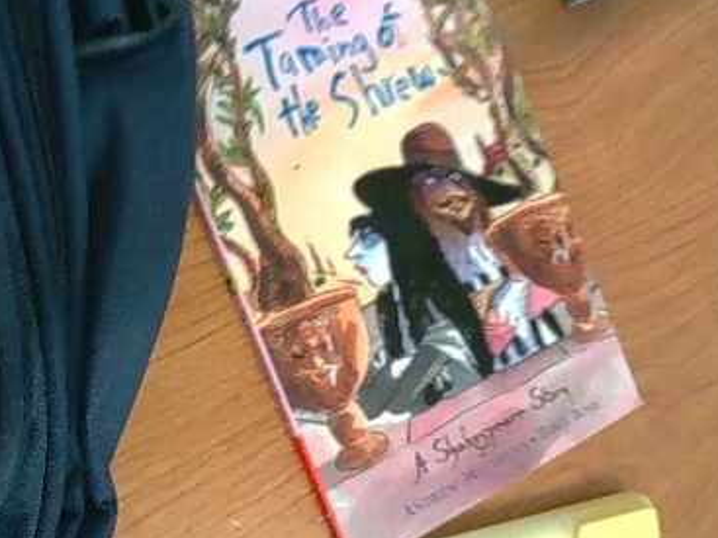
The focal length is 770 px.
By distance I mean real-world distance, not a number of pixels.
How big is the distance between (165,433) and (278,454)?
0.117ft

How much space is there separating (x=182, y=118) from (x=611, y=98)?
0.207 m

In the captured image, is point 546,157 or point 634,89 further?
point 634,89

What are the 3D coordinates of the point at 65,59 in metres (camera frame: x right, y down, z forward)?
(-0.068, -0.048, 0.182)

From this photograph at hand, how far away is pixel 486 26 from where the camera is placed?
28.7 centimetres

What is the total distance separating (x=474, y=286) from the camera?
0.266m

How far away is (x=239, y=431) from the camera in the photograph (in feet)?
0.736

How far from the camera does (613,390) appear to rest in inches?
11.05

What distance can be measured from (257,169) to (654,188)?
7.58 inches

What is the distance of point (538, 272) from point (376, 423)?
85 mm

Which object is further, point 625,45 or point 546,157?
point 625,45

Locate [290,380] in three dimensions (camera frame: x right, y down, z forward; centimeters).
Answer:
(-2.1, 3.4, 23.1)

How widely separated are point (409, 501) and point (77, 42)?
16.3cm

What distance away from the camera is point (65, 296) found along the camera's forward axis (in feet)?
0.574

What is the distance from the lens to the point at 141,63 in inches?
7.80

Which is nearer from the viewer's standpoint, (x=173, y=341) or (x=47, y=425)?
(x=47, y=425)

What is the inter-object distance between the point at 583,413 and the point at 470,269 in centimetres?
6.8

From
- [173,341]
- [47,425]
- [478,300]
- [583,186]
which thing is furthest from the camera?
[583,186]

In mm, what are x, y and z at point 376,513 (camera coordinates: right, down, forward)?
(6, 77, 236)

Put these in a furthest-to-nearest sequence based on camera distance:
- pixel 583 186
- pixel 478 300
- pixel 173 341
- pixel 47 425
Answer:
pixel 583 186 → pixel 478 300 → pixel 173 341 → pixel 47 425

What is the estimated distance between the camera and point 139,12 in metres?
0.198

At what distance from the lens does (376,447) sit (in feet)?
0.788

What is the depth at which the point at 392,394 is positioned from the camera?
0.807ft
